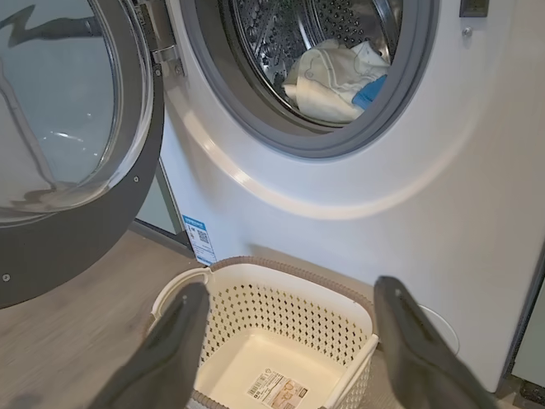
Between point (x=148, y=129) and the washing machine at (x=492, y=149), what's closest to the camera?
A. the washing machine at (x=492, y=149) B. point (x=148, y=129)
A.
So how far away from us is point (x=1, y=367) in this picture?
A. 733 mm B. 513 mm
A.
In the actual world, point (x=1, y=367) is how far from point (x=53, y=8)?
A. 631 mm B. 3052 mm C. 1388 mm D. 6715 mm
A.
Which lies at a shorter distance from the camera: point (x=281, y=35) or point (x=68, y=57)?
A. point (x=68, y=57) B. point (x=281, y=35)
A.
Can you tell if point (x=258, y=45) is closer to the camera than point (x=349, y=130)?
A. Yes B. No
B.
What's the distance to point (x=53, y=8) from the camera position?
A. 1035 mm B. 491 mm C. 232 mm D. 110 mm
B.
